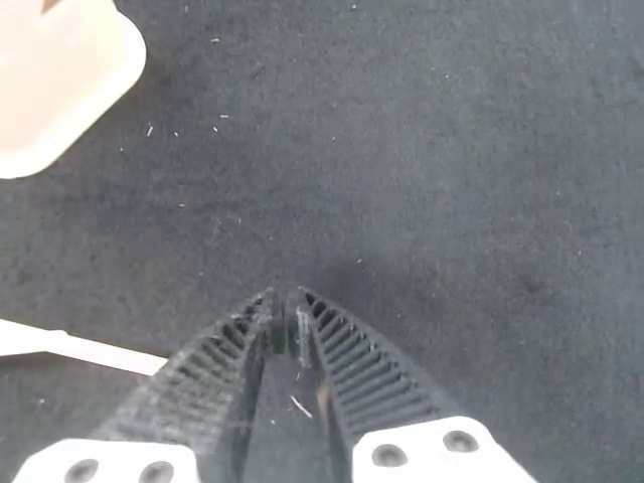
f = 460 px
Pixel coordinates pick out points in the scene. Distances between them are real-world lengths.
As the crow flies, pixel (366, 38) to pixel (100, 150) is 4 in.
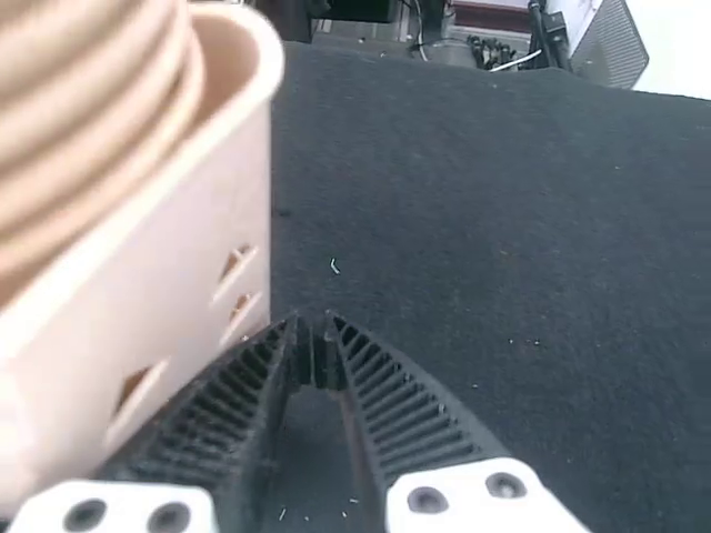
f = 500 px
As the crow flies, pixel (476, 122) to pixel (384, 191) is 3 in.
